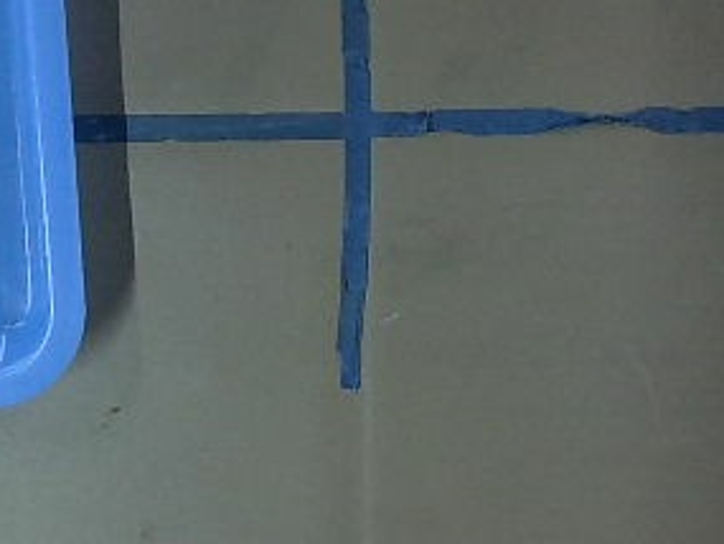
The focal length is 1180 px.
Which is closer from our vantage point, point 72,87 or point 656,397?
point 72,87

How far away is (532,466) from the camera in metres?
0.47

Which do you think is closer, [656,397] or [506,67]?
[506,67]

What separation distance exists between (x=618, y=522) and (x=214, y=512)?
15.8cm

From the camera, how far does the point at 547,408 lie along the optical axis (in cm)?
46.6

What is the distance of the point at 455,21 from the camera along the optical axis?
1.427ft

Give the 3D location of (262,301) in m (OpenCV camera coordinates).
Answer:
(-0.038, 0.011, 0.450)

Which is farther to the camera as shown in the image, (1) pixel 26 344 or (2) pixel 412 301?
(2) pixel 412 301

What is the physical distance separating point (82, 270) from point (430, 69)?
0.15m

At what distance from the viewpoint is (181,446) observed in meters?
0.46

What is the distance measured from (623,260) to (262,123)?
0.476 ft

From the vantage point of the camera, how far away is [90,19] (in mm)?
425

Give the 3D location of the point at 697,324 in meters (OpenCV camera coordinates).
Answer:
(0.126, 0.020, 0.463)

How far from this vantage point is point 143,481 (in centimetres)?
46.0

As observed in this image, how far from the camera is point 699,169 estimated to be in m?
0.45

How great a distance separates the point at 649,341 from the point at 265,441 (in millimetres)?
151

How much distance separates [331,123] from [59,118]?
0.329 feet

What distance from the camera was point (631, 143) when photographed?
448 millimetres

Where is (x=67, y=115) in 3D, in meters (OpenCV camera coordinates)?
(-0.102, -0.054, 0.402)

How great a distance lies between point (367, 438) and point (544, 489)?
72 mm

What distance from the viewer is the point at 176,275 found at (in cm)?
44.6
